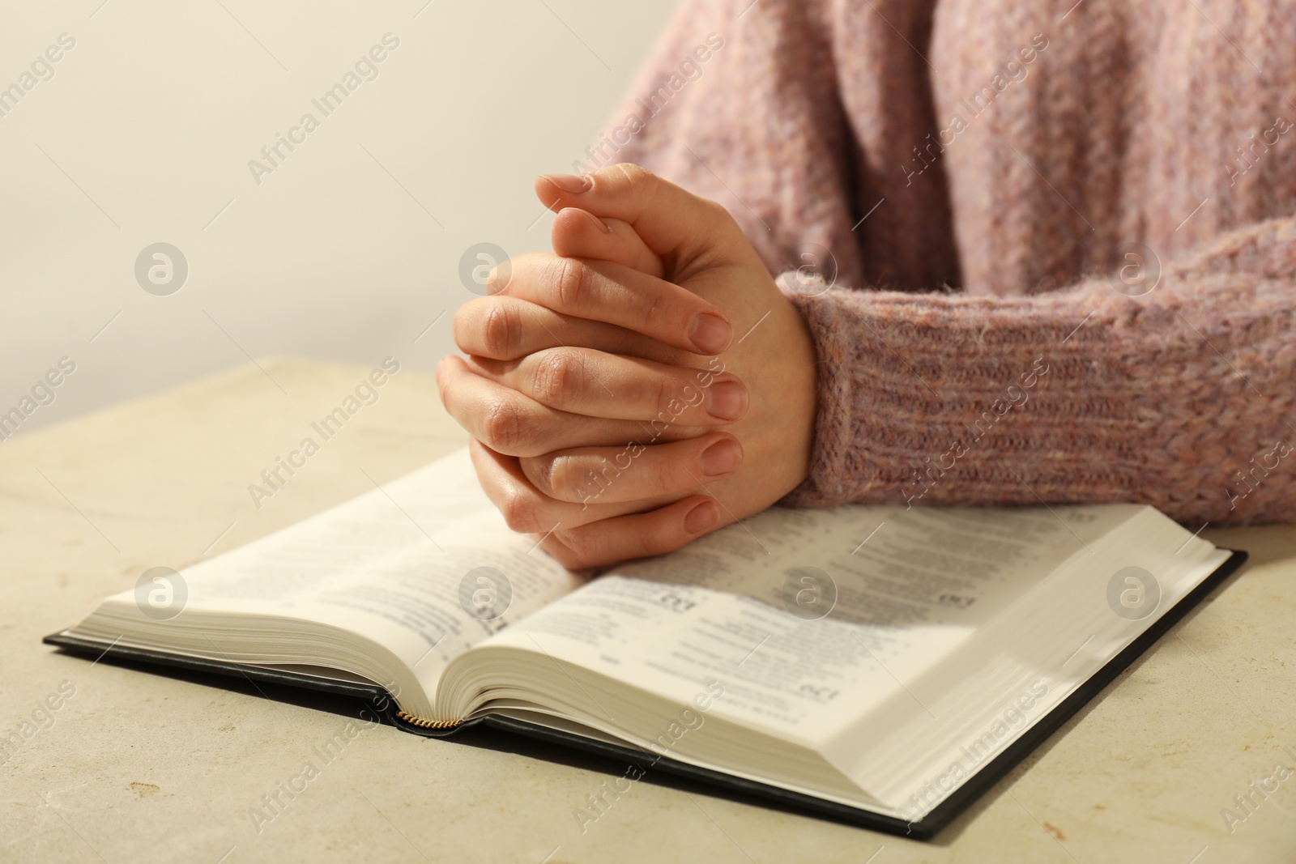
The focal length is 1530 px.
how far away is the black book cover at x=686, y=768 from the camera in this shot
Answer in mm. about 337 mm
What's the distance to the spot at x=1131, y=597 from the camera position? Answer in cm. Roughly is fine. about 40 cm
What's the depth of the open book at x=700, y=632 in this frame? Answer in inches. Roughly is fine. about 15 in
